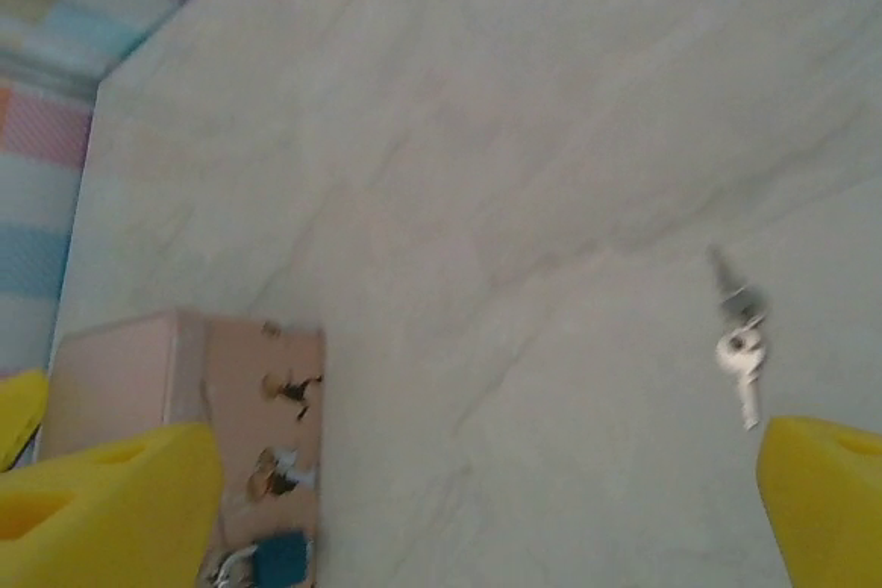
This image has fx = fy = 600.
Operator: Which side of the image has the key at column 740, row 343 in it, left or right?
Robot: right
Operator: Which side of the padlock at column 282, row 561, left or right from the camera's view, is farther from the key at column 740, row 343 for a hand to reach in?
Robot: left
Operator: To centre the padlock at column 282, row 561 by trimming the frame, which side should I trim, left or right?
Robot: right
